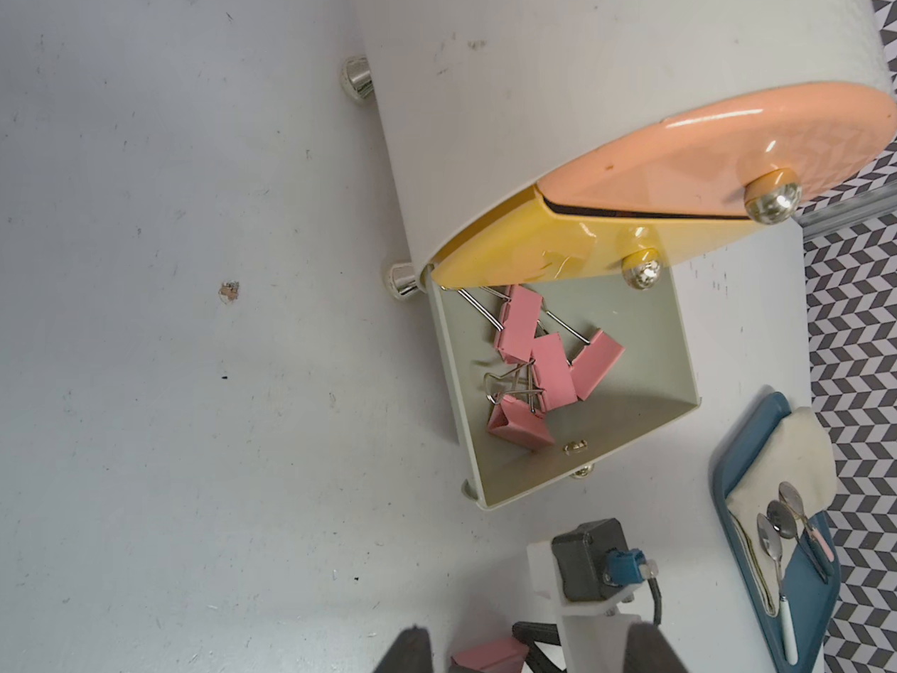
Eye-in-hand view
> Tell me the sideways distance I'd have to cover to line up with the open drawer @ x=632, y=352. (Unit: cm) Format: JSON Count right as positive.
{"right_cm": 10.4}
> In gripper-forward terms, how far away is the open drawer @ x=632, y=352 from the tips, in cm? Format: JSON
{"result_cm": 28.4}
